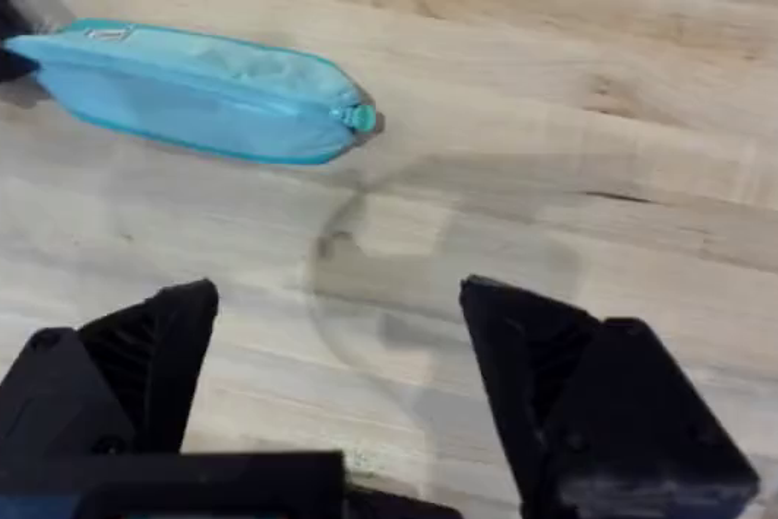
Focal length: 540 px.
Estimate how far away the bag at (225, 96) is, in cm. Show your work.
True size ≈ 22.7 cm
Opposite edges: (31, 59), (374, 125)
Apparent size = √((374 - 31)² + (125 - 59)²) = 349 px
Distance from the camera = focal length · true size / apparent size = 540 · 22.7 / 349 = 35.1 cm
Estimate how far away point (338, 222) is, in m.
0.424
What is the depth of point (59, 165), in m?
0.437
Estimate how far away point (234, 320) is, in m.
0.441
